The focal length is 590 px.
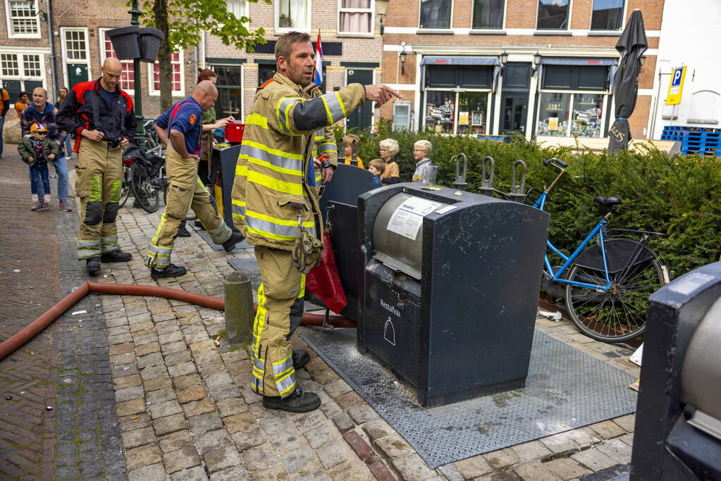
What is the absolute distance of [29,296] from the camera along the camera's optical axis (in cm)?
541

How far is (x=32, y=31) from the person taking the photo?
25.4m

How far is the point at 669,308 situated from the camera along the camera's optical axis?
5.33 ft

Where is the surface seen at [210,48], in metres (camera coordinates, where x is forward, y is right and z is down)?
(23.56, -6.04, -7.72)

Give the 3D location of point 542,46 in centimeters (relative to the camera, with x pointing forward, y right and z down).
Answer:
(2238, 695, -741)

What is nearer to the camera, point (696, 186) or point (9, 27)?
point (696, 186)

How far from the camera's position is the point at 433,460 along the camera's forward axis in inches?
114

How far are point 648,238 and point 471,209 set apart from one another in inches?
86.3

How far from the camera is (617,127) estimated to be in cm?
831

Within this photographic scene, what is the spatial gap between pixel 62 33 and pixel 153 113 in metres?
5.12

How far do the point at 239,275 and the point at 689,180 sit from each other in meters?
3.43

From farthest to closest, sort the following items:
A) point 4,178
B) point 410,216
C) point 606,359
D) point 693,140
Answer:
point 693,140, point 4,178, point 606,359, point 410,216

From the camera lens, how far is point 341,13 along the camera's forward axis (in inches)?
909

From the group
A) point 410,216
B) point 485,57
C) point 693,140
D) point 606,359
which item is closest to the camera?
point 410,216

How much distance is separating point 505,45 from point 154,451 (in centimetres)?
2232

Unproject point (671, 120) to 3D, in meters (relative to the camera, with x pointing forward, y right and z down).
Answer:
(21.73, 11.54, -4.47)

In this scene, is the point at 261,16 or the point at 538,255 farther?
the point at 261,16

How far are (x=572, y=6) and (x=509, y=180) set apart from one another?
19.2m

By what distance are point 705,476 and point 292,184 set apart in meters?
2.40

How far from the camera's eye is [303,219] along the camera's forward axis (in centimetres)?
342

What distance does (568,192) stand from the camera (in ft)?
17.5

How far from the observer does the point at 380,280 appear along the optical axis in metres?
3.68

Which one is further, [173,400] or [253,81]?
[253,81]
